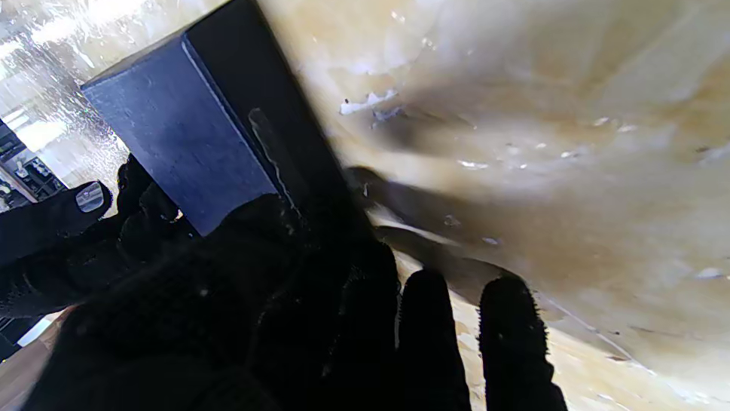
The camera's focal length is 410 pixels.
- the spot at pixel (239,290)–the spot at pixel (416,115) distance (cm): 7.0
- the spot at pixel (154,108) depth (cm): 13.4
- nearest pick (the spot at pixel (618,142), the spot at pixel (256,73)): spot at pixel (618,142)
- depth of the spot at pixel (239,290) (cm): 7.3
- the spot at pixel (4,279) depth value (cm): 22.0
- the spot at pixel (416,115) distance to camera (cm): 11.7
